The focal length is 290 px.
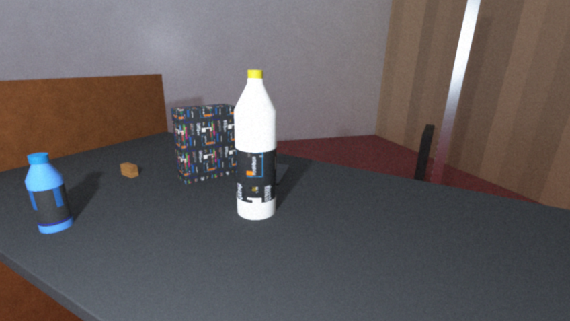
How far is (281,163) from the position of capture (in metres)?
0.98

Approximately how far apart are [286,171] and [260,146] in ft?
1.05

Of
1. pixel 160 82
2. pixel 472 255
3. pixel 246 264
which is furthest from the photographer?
pixel 160 82

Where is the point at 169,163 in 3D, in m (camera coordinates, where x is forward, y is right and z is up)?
(0.959, -0.377, -0.008)

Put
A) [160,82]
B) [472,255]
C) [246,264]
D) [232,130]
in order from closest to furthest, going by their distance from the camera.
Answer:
1. [246,264]
2. [472,255]
3. [232,130]
4. [160,82]

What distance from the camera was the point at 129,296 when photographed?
43.2 centimetres

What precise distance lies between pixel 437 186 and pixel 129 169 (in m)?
0.88

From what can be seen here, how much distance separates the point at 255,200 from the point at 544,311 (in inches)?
19.80

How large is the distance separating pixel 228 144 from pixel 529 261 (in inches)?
28.56

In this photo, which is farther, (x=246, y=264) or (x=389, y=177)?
(x=389, y=177)

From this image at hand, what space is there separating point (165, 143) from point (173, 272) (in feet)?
2.60

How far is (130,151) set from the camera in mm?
1067

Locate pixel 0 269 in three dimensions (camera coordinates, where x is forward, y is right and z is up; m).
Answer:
(0.900, -0.867, -0.331)

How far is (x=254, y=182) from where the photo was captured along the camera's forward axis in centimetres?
61.1

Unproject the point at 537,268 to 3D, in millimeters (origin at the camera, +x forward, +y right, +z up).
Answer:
(508, 442, -190)

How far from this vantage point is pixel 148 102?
124.4 centimetres

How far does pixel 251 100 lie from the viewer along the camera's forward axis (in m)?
0.57

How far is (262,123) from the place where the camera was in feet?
1.88

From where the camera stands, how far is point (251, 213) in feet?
2.09

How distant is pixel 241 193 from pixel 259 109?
187 millimetres

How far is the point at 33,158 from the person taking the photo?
1.768 ft
